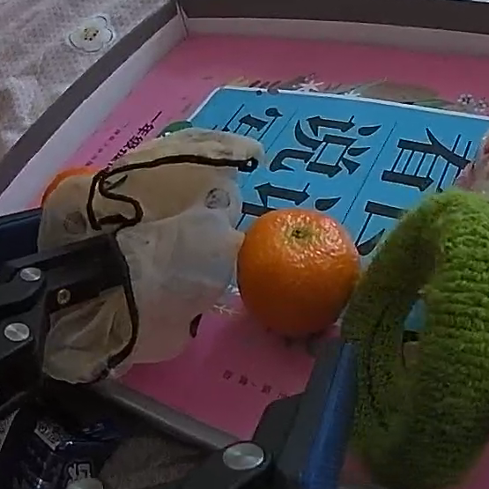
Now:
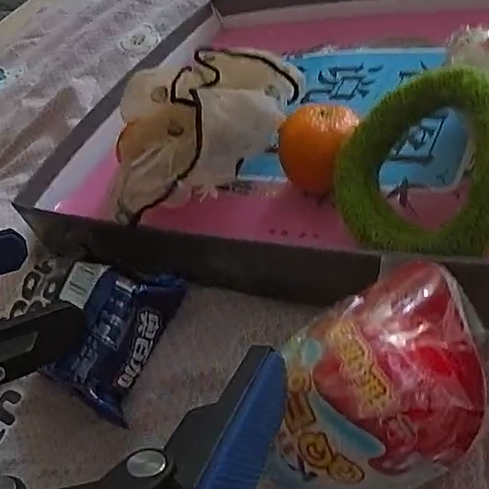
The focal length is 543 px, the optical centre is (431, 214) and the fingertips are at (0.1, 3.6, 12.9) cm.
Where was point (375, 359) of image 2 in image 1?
out of view
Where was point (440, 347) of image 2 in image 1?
out of view
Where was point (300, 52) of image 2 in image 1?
[276, 86]
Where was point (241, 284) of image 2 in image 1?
[189, 442]
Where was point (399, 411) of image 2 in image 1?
out of view
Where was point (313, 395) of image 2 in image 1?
out of view
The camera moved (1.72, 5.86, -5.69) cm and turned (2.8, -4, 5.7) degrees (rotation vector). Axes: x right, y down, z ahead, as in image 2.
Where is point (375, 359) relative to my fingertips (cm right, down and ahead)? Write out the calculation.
In image 1: out of view, so can't triangulate
Estimated depth ≈ 12.4 cm
Right of the camera = (x - centre x) × depth / focal length = (375 - 431) × 12.4 / 543 = -1.3 cm
Down from the camera = (y - centre y) × depth / focal length = (359 - 214) × 12.4 / 543 = 3.3 cm
From the fingertips = (right, down, depth) - fingertips = (-1.3, 3.3, 12.4) - (0.1, 3.6, 12.9) = (-1.4, -0.3, -0.5) cm
Between the fingers? yes
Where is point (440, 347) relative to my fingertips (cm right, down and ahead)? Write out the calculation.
In image 1: out of view, so can't triangulate
Estimated depth ≈ 13.3 cm
Right of the camera = (x - centre x) × depth / focal length = (440 - 431) × 13.3 / 543 = 0.2 cm
Down from the camera = (y - centre y) × depth / focal length = (347 - 214) × 13.3 / 543 = 3.3 cm
From the fingertips = (right, down, depth) - fingertips = (0.2, 3.3, 13.3) - (0.1, 3.6, 12.9) = (0.1, -0.3, 0.4) cm
Between the fingers? yes
